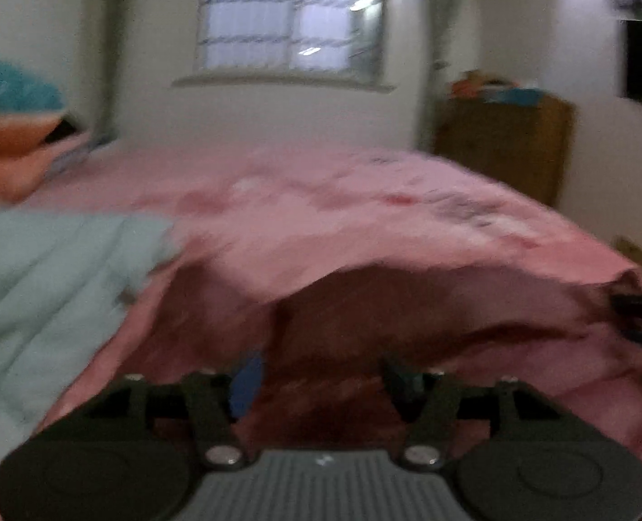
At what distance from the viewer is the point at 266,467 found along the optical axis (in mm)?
56

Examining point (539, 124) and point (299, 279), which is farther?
point (539, 124)

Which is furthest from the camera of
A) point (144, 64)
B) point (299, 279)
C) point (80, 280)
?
point (144, 64)

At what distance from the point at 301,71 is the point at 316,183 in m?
1.638

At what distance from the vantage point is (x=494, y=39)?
1.730 metres

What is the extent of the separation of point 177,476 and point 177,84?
2372 mm

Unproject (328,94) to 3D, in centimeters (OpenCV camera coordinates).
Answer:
(4.7, -110.8, 206.8)

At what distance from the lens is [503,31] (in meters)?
1.623

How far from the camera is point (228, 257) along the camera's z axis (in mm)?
405

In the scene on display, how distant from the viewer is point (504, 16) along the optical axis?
156.7 cm

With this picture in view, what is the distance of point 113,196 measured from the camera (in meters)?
0.631

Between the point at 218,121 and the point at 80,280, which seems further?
the point at 218,121

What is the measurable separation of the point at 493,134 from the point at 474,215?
135.7 cm

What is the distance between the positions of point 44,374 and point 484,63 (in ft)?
8.715

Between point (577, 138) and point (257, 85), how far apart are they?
191.7cm

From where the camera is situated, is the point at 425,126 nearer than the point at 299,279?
No

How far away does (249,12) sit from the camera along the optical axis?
1.862 m

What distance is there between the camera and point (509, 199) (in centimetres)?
77.5

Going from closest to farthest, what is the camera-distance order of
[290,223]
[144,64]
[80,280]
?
[80,280] < [290,223] < [144,64]

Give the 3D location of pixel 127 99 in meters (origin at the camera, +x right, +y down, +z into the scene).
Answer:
(-1.304, -1.106, 1.829)

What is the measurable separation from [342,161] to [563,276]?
761mm

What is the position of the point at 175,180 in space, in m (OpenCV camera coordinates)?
(-0.343, -0.191, 0.736)

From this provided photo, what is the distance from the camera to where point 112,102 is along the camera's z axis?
5.812 ft
